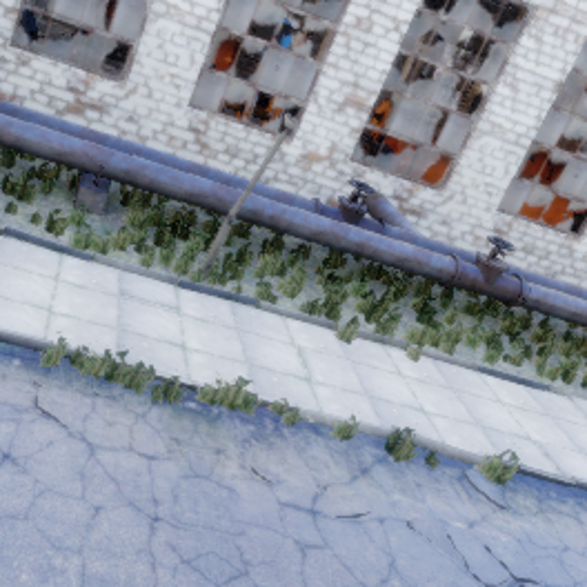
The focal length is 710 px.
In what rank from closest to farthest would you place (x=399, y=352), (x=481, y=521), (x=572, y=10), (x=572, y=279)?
(x=481, y=521) → (x=399, y=352) → (x=572, y=10) → (x=572, y=279)

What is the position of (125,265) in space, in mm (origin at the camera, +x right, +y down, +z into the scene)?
(-2877, -493, 11729)

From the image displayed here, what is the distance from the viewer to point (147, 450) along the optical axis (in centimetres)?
800

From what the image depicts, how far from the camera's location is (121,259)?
12125 mm

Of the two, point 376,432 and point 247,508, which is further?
point 376,432

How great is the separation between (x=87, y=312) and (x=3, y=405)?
2.68 meters

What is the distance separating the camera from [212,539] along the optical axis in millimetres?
7279

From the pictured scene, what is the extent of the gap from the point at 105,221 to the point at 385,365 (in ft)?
19.1

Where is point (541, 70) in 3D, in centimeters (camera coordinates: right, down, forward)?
(619, -580, 1881)

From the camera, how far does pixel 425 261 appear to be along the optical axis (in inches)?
609

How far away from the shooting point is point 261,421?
9531 millimetres

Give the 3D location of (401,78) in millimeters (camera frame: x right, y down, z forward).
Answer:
(5296, -11090, 36611)

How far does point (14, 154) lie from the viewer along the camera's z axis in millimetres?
14143

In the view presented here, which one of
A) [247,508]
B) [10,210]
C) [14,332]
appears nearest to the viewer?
[247,508]

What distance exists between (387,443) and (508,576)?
207cm

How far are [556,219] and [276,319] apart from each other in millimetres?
14937

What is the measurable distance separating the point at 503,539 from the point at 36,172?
33.9 ft

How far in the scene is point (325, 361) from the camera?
11.9m

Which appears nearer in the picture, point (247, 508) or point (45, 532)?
point (45, 532)

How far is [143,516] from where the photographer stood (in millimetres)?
7104

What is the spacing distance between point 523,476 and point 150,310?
19.7 ft

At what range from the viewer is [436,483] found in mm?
10051

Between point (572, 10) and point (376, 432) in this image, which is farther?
point (572, 10)
